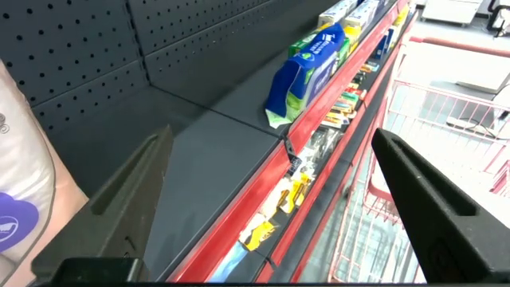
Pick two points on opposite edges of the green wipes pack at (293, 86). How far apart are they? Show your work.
True size ≈ 20.0 cm
Edge pixels: (267, 116), (342, 31)
Size in the image = √((342 − 267)² + (116 − 31)²) = 113 px
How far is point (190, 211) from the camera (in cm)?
30.9
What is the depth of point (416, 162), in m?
0.103
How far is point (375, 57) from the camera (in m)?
1.438
